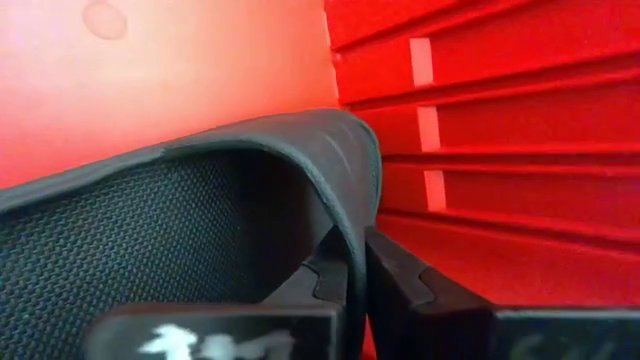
For this image, determine the depth of the black slide near (200, 200). Answer in millimeters.

Approx. 124 millimetres.

Which one is closer up, pixel (400, 295) or pixel (620, 147)?

Pixel (400, 295).

Please report the distance between the lens and pixel (400, 151). Answer in millimeters.

Approx. 156 millimetres.

Let me check the distance from pixel (535, 170) to the black slide near (200, 200). Answer in millimeters.

Approx. 124 millimetres.

Looking at this photo, what's the depth of pixel (409, 257)? Answer in millimeters.

Approx. 78 millimetres.

Where along the depth axis is pixel (535, 170), counting from the camera? Answer in millimeters.

Approx. 114 millimetres.

